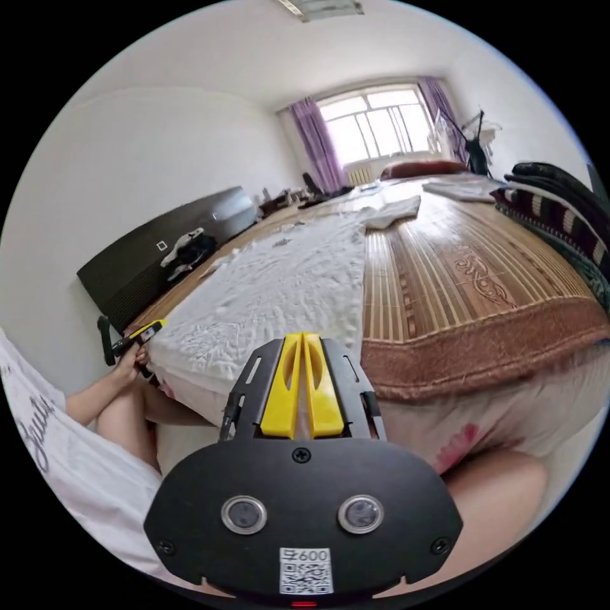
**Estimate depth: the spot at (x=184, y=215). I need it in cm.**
~139.4 cm

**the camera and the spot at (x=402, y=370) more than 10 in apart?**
Nope

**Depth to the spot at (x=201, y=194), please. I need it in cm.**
~155.9 cm

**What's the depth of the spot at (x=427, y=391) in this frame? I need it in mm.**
~130 mm

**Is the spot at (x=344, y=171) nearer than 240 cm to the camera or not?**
Nope

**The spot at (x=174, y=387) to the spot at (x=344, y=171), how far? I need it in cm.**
~453.3 cm

